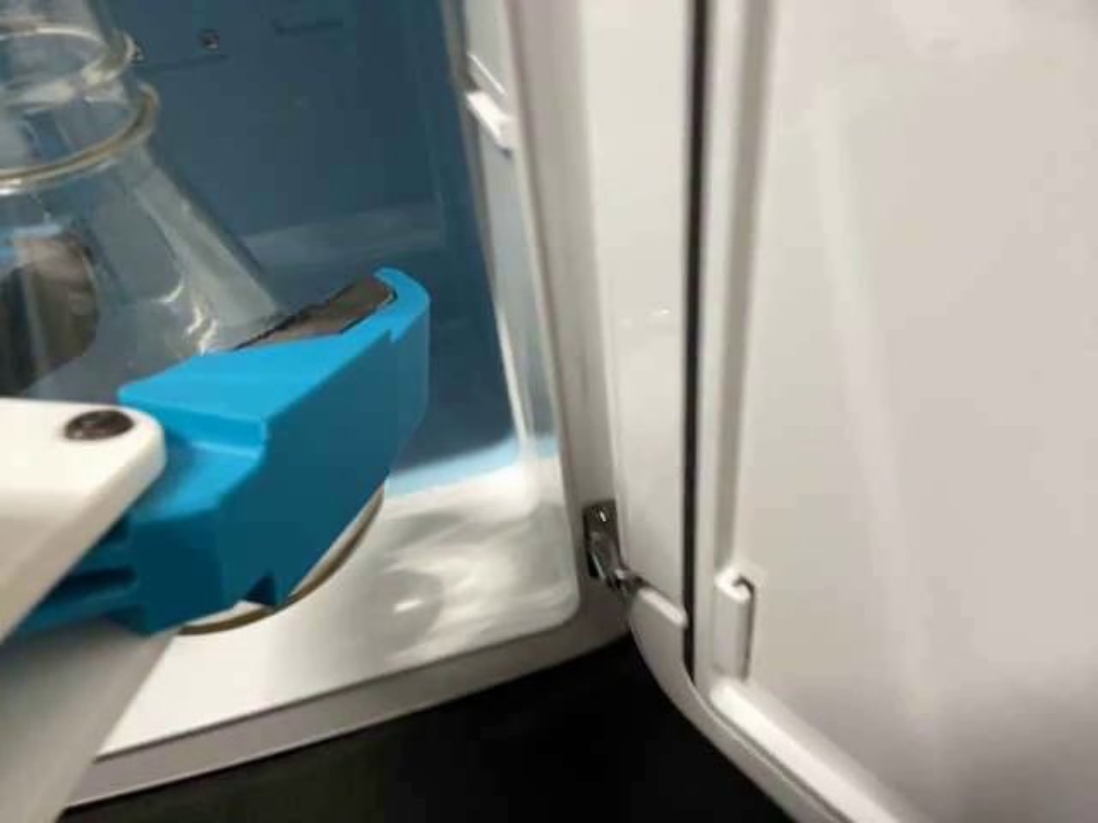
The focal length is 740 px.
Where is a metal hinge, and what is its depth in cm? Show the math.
Position in the image: (608, 566)
Endpoints: (590, 505), (622, 595)
Size in pixels = √((622 - 590)² + (595 - 505)²) = 96 px
True size ≈ 3.0 cm
Distance from the camera = focal length · true size / size in pixels = 740 · 3.0 / 96 = 23.1 cm
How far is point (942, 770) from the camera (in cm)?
16.4
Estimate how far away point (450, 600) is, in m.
0.267
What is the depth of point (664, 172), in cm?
14.3
